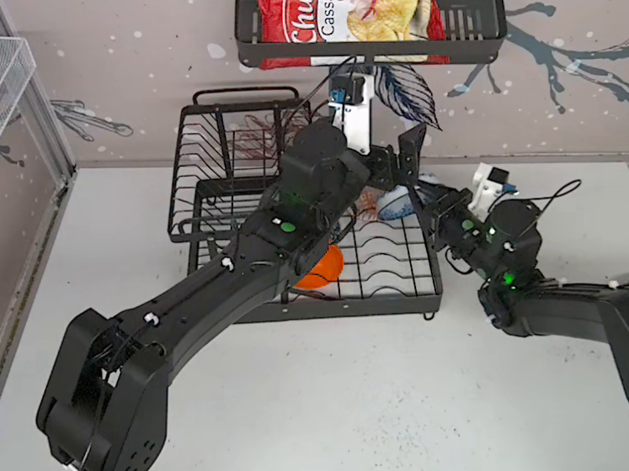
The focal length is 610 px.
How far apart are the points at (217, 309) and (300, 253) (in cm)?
13.1
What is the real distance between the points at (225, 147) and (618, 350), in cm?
72.0
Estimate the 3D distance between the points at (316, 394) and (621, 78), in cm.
81.8
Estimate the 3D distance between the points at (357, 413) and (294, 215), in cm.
39.5
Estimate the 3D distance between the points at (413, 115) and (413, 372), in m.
0.53
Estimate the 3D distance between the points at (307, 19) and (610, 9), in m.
0.54
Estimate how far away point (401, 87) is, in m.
1.19
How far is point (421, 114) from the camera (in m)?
1.23
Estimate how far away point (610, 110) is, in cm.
121.6
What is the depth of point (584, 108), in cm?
121.1
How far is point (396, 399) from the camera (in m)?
0.92
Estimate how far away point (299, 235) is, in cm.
64.9
